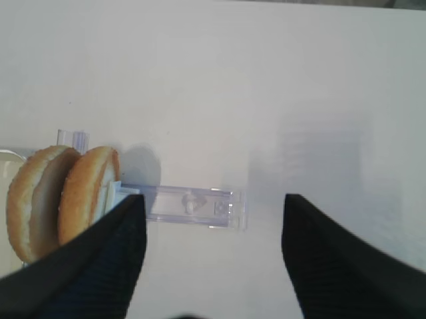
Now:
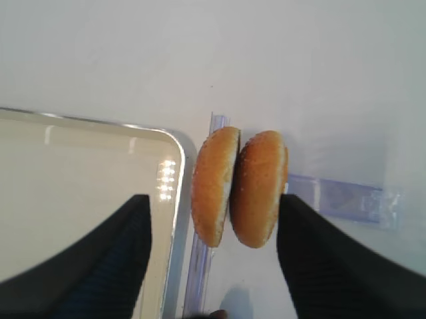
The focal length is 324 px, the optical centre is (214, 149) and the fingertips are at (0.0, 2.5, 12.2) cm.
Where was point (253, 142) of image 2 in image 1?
[79, 159]
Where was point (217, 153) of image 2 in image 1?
[23, 175]
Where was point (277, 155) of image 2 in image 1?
[89, 172]
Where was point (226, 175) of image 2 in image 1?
[26, 197]
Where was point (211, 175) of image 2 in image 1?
[12, 198]
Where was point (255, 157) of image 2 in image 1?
[71, 175]
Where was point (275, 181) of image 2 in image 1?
[84, 198]
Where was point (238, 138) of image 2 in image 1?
[59, 157]
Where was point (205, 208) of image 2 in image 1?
[11, 232]
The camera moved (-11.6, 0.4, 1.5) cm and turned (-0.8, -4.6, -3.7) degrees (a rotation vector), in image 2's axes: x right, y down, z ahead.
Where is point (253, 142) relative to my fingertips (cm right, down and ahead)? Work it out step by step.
Match in image 1: (79, 159)
Lens distortion: small
Without the rotation = (79, 159) rotated by (0.8, 4.6, 3.7) degrees = (108, 147)
Disparity in x = 108 − 253 = -145 px
Pixels from centre = 108 − 214 = -106 px
Depth = (focal length × move right − pixels from centre × move ahead) ÷ disparity = (324 × (-11.6) − (-106) × 1.5) ÷ (-145) = (-3758.4 − (-159)) ÷ (-145) = -3599.4 ÷ (-145) = 24.8 cm
Right of the camera = (x − centre x) × depth ÷ focal length = (253 − 214) × 24.8 ÷ 324 = 3.0 cm
Down from the camera = (y − centre y) × depth ÷ focal length = (142 − 149) × 24.8 ÷ 324 = -0.5 cm
Offset = (right, down, depth) − fingertips = (3.0, -0.5, 24.8) − (0.0, 2.5, 12.2) = (3.0, -3.0, 12.6) cm
Would the fingertips close on that exact spot? no
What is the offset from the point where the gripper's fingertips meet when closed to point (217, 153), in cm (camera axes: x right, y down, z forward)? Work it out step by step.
Match in image 1: (23, 175)
Lens distortion: small
Without the rotation = (23, 175) rotated by (0.8, 4.6, 3.7) degrees = (56, 158)
Disparity in x = 56 − 217 = -161 px
Pixels from centre = 56 − 214 = -158 px
Depth = (focal length × move right − pixels from centre × move ahead) ÷ disparity = (324 × (-11.6) − (-158) × 1.5) ÷ (-161) = (-3758.4 − (-237)) ÷ (-161) = -3521.4 ÷ (-161) = 21.9 cm
Right of the camera = (x − centre x) × depth ÷ focal length = (217 − 214) × 21.9 ÷ 324 = 0.2 cm
Down from the camera = (y − centre y) × depth ÷ focal length = (153 − 149) × 21.9 ÷ 324 = 0.3 cm
Offset = (right, down, depth) − fingertips = (0.2, 0.3, 21.9) − (0.0, 2.5, 12.2) = (0.2, -2.2, 9.7) cm
Would the fingertips close on that exact spot? no
